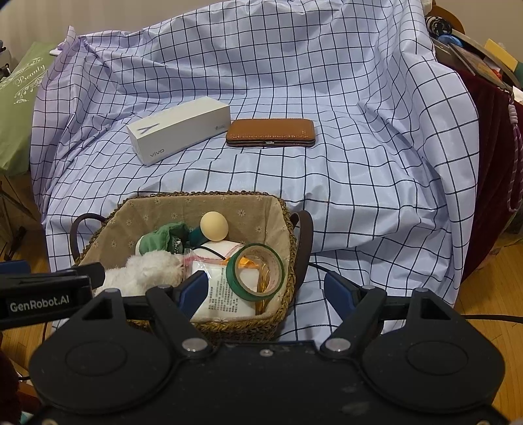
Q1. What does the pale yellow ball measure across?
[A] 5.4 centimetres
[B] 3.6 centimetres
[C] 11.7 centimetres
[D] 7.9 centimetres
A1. B

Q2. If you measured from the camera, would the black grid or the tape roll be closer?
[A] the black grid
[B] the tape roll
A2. B

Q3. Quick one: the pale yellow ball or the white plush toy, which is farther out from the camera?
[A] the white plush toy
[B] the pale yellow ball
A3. B

